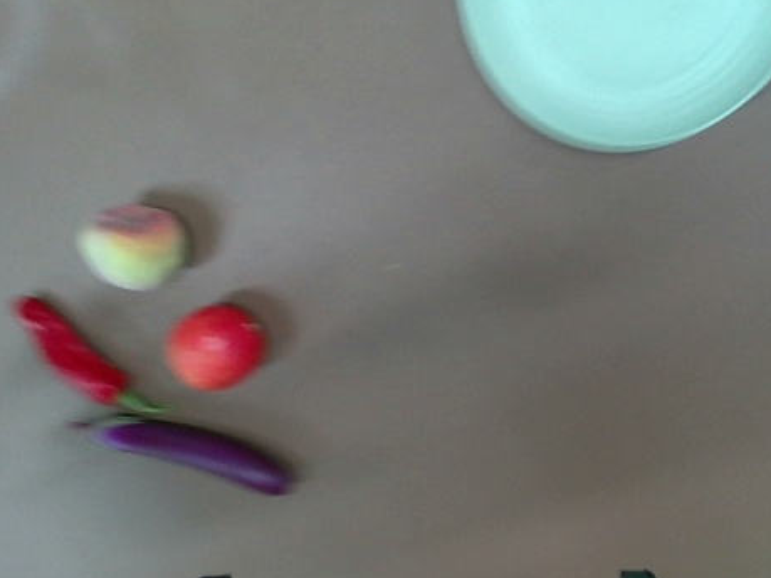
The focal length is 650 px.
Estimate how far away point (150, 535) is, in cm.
76.3
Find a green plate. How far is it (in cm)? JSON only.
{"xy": [644, 32], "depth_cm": 43.1}
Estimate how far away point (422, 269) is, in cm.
54.7
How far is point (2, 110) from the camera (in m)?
0.57
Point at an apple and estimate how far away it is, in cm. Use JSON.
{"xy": [217, 348], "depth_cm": 55.8}
